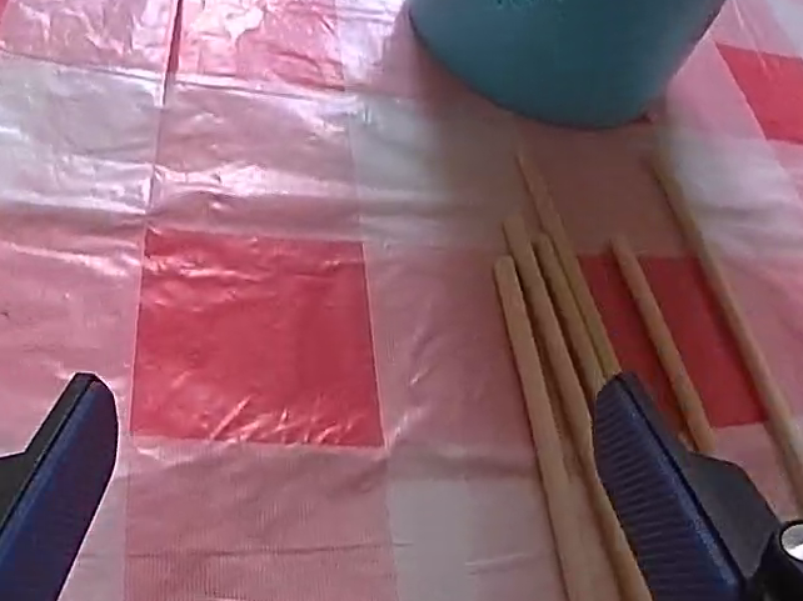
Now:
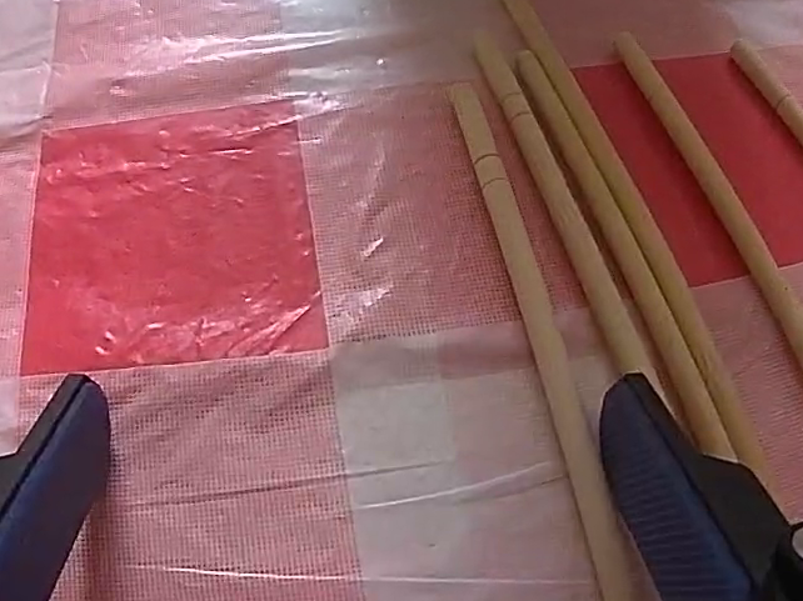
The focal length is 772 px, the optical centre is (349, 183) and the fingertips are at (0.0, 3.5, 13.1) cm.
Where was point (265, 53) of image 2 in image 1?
[341, 197]
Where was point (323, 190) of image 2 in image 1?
[383, 322]
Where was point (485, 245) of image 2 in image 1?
[505, 384]
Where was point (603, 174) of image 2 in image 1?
[593, 342]
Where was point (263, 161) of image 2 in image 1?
[336, 291]
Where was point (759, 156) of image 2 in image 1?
[705, 343]
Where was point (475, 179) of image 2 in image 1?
[505, 332]
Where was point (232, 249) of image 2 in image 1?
[309, 358]
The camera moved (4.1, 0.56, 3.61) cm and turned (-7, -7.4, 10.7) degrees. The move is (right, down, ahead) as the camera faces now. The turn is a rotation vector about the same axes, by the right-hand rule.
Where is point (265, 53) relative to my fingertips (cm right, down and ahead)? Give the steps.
In image 1: (341, 197)
Lens distortion: small
Without the rotation = (341, 197) rotated by (7, 7.4, -10.7) degrees = (435, 94)
Disparity in x = 435 - 265 = 170 px
Pixels from centre = 435 - 349 = 86 px
Depth = (focal length * move right - pixels from centre * move ahead) / disparity = (772 * 4.1 - 86 * 3.61) / 170 = (3165.2 - 310.46) / 170 = 2854.74 / 170 = 16.8 cm
Right of the camera = (x - centre x) * depth / focal length = (265 - 349) * 16.8 / 772 = -1.8 cm
Down from the camera = (y - centre y) * depth / focal length = (53 - 183) * 16.8 / 772 = -2.8 cm
Offset = (right, down, depth) - fingertips = (-1.8, -2.8, 16.8) - (0.0, 3.5, 13.1) = (-1.8, -6.3, 3.7) cm
If I closed now, would that point be between the fingertips? no
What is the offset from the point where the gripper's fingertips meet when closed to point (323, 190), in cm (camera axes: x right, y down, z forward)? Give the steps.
In image 1: (383, 322)
Lens distortion: small
Without the rotation = (383, 322) rotated by (7, 7.4, -10.7) degrees = (499, 210)
Disparity in x = 499 - 323 = 176 px
Pixels from centre = 499 - 349 = 150 px
Depth = (focal length * move right - pixels from centre * move ahead) / disparity = (772 * 4.1 - 150 * 3.61) / 176 = (3165.2 - 541.5) / 176 = 2623.7 / 176 = 14.9 cm
Right of the camera = (x - centre x) * depth / focal length = (323 - 349) * 14.9 / 772 = -0.5 cm
Down from the camera = (y - centre y) * depth / focal length = (190 - 183) * 14.9 / 772 = 0.1 cm
Offset = (right, down, depth) - fingertips = (-0.5, 0.1, 14.9) - (0.0, 3.5, 13.1) = (-0.5, -3.4, 1.8) cm
If I closed now, would that point be between the fingertips? no
